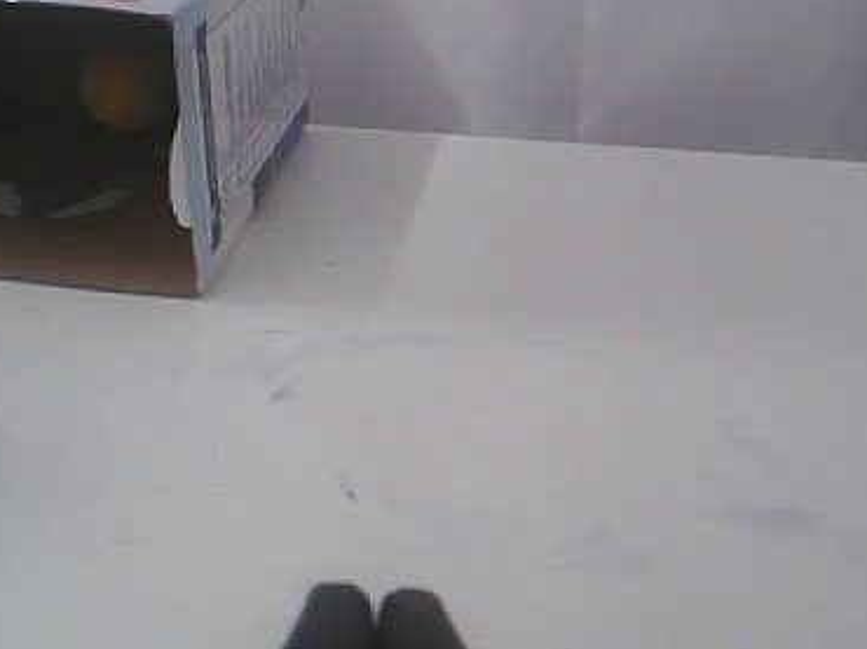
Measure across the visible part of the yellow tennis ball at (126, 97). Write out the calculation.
True size ≈ 4.5 cm
Edge pixels: (126, 52), (126, 132)
Size in pixels = 132 - 52 = 80 px
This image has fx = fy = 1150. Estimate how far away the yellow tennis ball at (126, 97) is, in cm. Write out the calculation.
Depth = focal length * true size / size in pixels = 1150 * 4.5 / 80 = 64.7 cm
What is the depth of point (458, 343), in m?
0.49
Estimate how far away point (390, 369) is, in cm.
47.1
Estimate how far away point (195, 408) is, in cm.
44.8
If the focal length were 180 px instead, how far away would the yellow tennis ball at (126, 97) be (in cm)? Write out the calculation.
Depth = focal length * true size / size in pixels = 180 * 4.5 / 80 = 10.1 cm
